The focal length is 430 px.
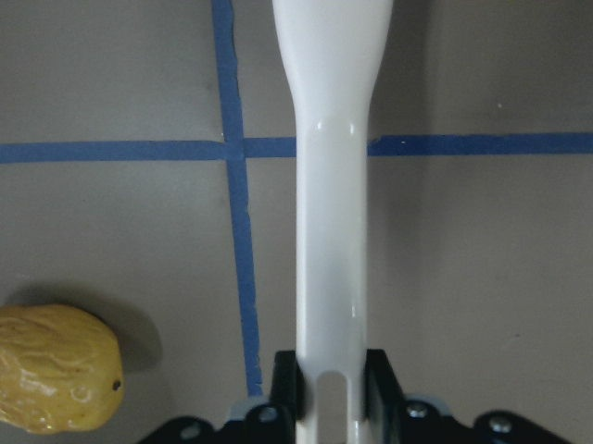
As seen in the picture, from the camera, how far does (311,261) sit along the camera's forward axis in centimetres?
13.9

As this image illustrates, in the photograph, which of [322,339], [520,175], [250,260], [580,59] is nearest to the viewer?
[322,339]

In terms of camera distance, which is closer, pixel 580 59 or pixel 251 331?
pixel 580 59

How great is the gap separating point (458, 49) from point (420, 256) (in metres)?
0.101

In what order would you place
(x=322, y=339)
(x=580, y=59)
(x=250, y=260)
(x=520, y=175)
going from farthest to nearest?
(x=250, y=260) → (x=520, y=175) → (x=580, y=59) → (x=322, y=339)

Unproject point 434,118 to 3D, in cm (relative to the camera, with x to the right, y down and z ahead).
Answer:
(6.3, -4.8, 19.8)

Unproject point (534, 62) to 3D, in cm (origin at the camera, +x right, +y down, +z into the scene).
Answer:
(10.3, -7.0, 18.6)

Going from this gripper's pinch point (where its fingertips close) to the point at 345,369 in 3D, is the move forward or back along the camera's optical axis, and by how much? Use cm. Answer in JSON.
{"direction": "back", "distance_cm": 2.1}

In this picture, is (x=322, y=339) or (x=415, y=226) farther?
(x=415, y=226)

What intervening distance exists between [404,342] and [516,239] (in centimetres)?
8.4

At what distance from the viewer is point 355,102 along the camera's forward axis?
13.5cm

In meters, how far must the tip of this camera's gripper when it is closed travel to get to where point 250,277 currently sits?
0.090

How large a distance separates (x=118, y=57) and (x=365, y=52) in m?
0.123

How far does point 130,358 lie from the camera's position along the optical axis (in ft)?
0.873

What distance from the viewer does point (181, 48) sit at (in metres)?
0.193

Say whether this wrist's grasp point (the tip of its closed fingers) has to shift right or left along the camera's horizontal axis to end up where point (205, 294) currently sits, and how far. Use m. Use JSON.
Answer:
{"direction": "left", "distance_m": 0.064}

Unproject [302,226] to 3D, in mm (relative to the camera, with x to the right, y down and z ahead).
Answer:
(2, 1, 140)

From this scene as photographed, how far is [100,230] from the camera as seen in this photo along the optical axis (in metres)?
0.232

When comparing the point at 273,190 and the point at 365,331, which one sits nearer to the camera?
the point at 365,331

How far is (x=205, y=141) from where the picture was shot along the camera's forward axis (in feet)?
0.685

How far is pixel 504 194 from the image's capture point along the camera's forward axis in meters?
0.210

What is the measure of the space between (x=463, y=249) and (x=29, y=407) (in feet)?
0.789

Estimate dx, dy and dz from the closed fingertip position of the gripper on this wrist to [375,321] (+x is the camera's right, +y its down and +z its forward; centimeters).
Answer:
(3.2, -0.2, 8.2)

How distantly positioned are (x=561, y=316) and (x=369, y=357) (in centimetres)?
14.4

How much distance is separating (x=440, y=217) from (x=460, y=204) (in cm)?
1.1

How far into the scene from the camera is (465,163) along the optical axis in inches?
8.08

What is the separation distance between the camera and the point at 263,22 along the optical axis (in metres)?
0.187
